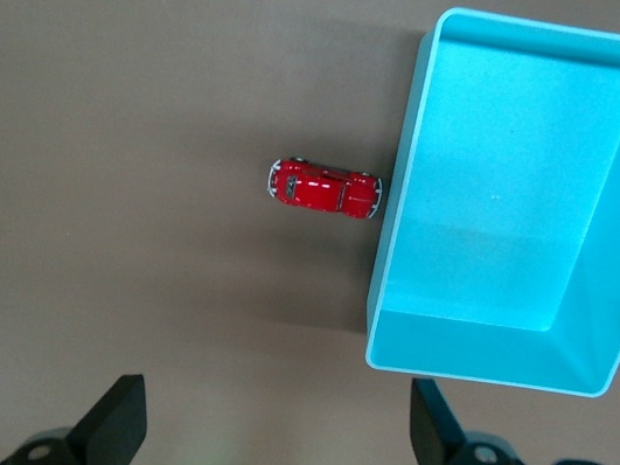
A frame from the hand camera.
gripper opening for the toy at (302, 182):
45 millimetres
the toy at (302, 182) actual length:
117 millimetres
